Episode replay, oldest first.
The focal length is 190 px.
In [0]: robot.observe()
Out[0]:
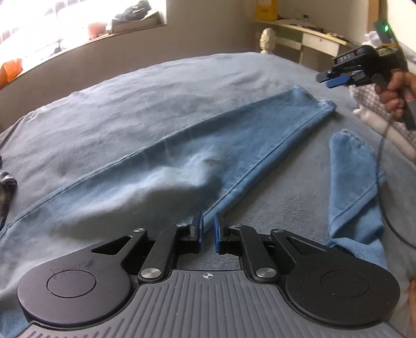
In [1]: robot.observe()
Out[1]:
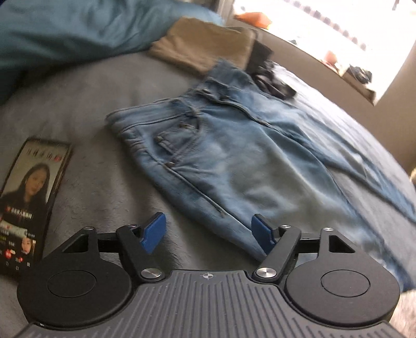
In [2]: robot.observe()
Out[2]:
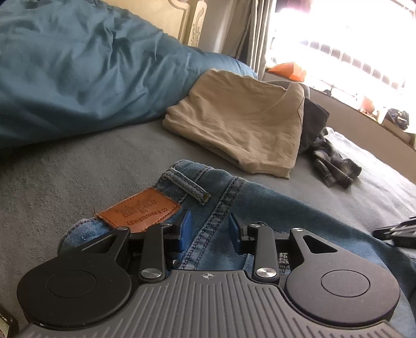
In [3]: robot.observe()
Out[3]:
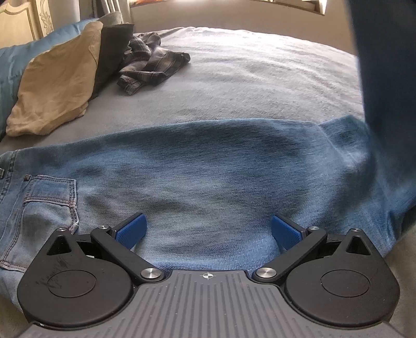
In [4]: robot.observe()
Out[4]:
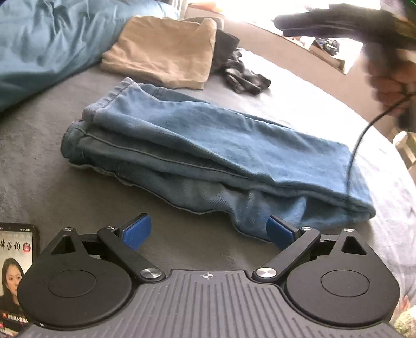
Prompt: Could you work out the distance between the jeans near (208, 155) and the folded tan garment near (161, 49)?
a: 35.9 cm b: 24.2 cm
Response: a

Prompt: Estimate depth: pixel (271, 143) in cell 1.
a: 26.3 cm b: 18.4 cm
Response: a

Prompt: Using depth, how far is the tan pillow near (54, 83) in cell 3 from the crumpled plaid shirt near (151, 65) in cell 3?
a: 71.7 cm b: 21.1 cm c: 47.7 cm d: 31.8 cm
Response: b

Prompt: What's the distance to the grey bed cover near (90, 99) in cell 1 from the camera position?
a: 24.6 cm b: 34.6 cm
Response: a

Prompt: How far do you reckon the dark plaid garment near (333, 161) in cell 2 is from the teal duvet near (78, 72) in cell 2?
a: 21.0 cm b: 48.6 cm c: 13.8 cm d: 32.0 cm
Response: b

